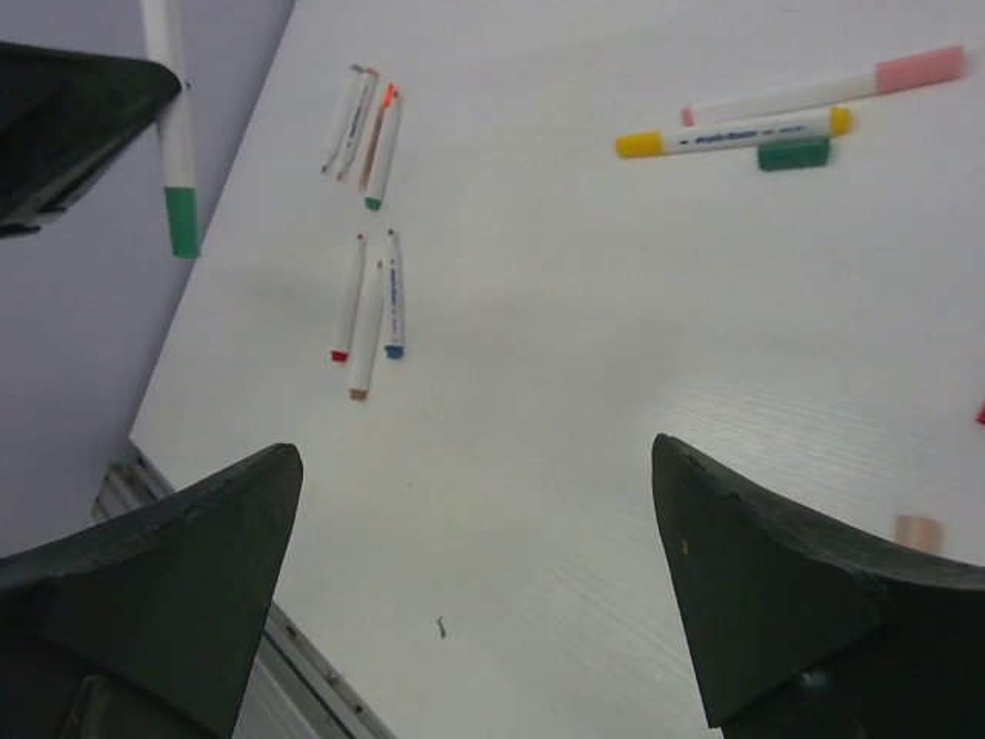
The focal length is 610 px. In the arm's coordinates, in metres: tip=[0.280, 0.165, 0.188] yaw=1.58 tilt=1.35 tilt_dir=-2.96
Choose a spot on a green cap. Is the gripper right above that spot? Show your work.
Green cap: pixel (808, 153)
Where the gripper would land: (718, 532)
Gap right in the picture ≈ 0.073 m
Gap up in the picture ≈ 0.159 m
Picture right, in the arm's axes = (cos(yaw), sin(yaw)) = (cos(1.58), sin(1.58)) = (-0.009, 1.000)
Picture up, in the arm's axes = (-sin(yaw), cos(yaw)) = (-1.000, -0.009)
Move = gap right × picture right + gap up × picture up = 0.073 × (-0.009, 1.000) + 0.159 × (-1.000, -0.009) = (-0.160, 0.072) m
Goal = tip + move = (0.280, 0.165) + (-0.160, 0.072) = (0.120, 0.237) m
Distance to move = √((-0.160)² + 0.072²) = 0.175 m
Lined up (within 0.02 m)? 0.175 ≥ 0.02, so no
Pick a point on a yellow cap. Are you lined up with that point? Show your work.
Yellow cap: pixel (637, 145)
Where the gripper would land: (718, 532)
Gap right in the picture ≈ -0.005 m
Gap up in the picture ≈ 0.212 m
Picture right, in the arm's axes = (cos(yaw), sin(yaw)) = (cos(1.58), sin(1.58)) = (-0.009, 1.000)
Picture up, in the arm's axes = (-sin(yaw), cos(yaw)) = (-1.000, -0.009)
Move = gap right × picture right + gap up × picture up = -0.005 × (-0.009, 1.000) + 0.212 × (-1.000, -0.009) = (-0.212, -0.007) m
Goal = tip + move = (0.280, 0.165) + (-0.212, -0.007) = (0.068, 0.158) m
Distance to move = √((-0.212)² + (-0.007)²) = 0.212 m
Lined up (within 0.02 m)? 0.212 ≥ 0.02, so no
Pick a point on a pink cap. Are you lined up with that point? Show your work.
Pink cap: pixel (942, 65)
Where the gripper would land: (718, 532)
Gap right in the picture ≈ 0.129 m
Gap up in the picture ≈ 0.173 m
Picture right, in the arm's axes = (cos(yaw), sin(yaw)) = (cos(1.58), sin(1.58)) = (-0.009, 1.000)
Picture up, in the arm's axes = (-sin(yaw), cos(yaw)) = (-1.000, -0.009)
Move = gap right × picture right + gap up × picture up = 0.129 × (-0.009, 1.000) + 0.173 × (-1.000, -0.009) = (-0.174, 0.127) m
Goal = tip + move = (0.280, 0.165) + (-0.174, 0.127) = (0.106, 0.292) m
Distance to move = √((-0.174)² + 0.127²) = 0.215 m
Lined up (within 0.02 m)? 0.215 ≥ 0.02, so no
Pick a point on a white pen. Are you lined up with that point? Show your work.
White pen: pixel (394, 260)
Where the gripper would land: (718, 532)
Gap right in the picture ≈ -0.210 m
Gap up in the picture ≈ 0.225 m
Picture right, in the arm's axes = (cos(yaw), sin(yaw)) = (cos(1.58), sin(1.58)) = (-0.009, 1.000)
Picture up, in the arm's axes = (-sin(yaw), cos(yaw)) = (-1.000, -0.009)
Move = gap right × picture right + gap up × picture up = -0.210 × (-0.009, 1.000) + 0.225 × (-1.000, -0.009) = (-0.223, -0.212) m
Goal = tip + move = (0.280, 0.165) + (-0.223, -0.212) = (0.057, -0.047) m
Distance to move = √((-0.223)² + (-0.212)²) = 0.308 m
Lined up (within 0.02 m)? 0.308 ≥ 0.02, so no
